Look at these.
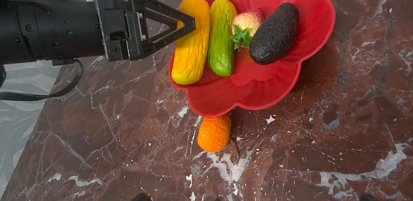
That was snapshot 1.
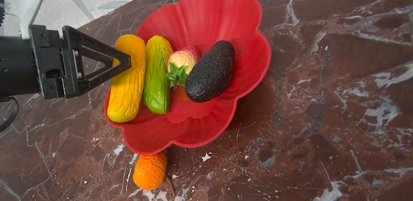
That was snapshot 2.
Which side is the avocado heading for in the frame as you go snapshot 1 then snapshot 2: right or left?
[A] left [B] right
[A]
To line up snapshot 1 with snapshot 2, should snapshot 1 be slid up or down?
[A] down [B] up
[A]
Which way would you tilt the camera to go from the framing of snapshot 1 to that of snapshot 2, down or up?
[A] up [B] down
[A]
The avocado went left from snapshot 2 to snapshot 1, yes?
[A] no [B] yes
[A]
